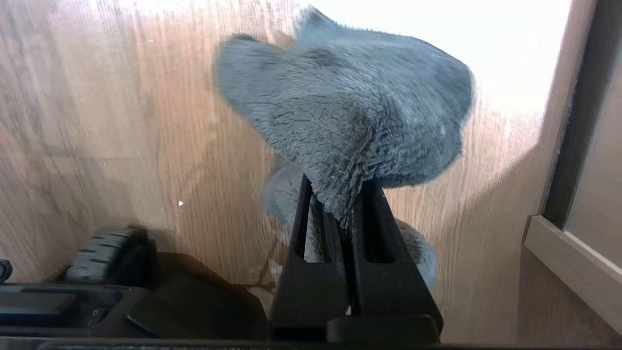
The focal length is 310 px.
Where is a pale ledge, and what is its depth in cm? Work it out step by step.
Position in the image: (568, 263)
Edge pixels: (567, 285), (598, 252)
Apparent size = √((598 - 567)² + (285 - 252)²) = 45 px
Real size ≈ 6.2 cm
Depth = focal length × real size / apparent size = 310 × 6.2 / 45 = 42.7 cm
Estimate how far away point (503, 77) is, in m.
0.44
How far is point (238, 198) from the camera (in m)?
0.51
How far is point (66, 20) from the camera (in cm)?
42.7
